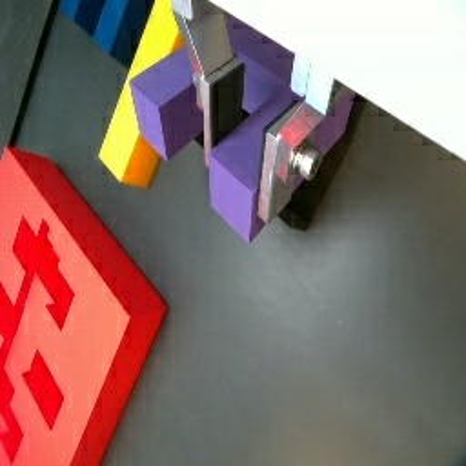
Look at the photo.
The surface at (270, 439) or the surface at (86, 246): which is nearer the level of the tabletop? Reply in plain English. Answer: The surface at (270, 439) is lower.
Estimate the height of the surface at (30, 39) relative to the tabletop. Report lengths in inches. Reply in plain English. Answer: It's 0.6 inches up.
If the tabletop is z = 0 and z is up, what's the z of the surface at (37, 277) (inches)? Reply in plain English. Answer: It's 1.7 inches up.
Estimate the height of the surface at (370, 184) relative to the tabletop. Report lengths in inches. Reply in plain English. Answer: Its height is 0.0 inches.
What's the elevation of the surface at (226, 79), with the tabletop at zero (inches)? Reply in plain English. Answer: It's 4.1 inches up.
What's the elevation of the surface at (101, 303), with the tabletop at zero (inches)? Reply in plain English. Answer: Its height is 2.1 inches.
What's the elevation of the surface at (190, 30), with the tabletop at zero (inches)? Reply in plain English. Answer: Its height is 5.1 inches.
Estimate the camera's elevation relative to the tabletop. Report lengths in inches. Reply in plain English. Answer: It's 9.1 inches up.
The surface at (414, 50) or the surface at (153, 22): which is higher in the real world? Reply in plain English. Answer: The surface at (414, 50) is higher.
